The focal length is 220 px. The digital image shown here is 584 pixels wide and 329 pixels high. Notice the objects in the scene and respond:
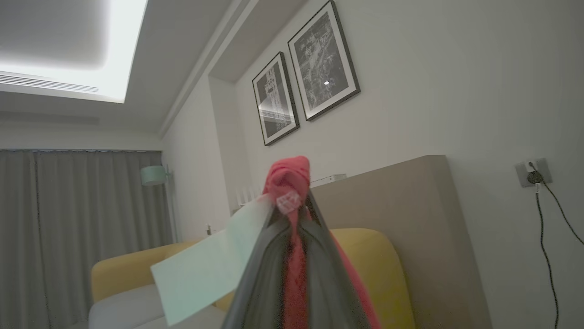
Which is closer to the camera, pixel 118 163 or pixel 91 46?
pixel 91 46

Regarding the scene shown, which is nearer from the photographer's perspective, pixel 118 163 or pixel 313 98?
pixel 313 98

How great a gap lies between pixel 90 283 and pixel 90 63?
7.948 feet

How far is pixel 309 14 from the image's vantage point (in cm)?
149.4

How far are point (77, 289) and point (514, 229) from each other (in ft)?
12.580

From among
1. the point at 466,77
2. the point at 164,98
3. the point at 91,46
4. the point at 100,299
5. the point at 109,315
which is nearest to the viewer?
the point at 466,77

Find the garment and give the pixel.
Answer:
(289, 175)

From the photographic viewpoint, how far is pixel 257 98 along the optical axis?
6.274ft

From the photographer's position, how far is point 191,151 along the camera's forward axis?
7.994 ft

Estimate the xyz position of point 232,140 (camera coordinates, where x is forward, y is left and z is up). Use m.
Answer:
(2.049, 0.541, 0.314)

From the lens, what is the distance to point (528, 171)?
0.777m

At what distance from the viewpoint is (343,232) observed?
82.9cm

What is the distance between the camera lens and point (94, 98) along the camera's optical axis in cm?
224.7

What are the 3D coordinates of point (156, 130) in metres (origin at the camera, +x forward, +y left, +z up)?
(3.277, 2.016, 0.645)

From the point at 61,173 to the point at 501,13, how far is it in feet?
13.379

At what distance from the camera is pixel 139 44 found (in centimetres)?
180.1

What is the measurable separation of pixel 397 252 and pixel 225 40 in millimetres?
1906

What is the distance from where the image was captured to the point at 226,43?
5.768 feet
